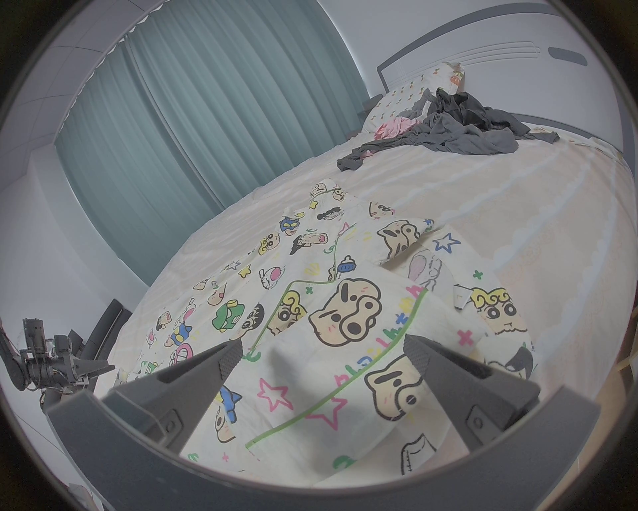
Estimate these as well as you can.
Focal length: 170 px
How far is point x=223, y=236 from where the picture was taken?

57 cm

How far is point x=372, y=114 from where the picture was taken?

88 cm

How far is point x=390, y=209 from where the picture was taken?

21 cm

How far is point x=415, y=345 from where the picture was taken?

8 cm

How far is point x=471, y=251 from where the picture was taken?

12 cm

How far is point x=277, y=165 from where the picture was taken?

140 cm

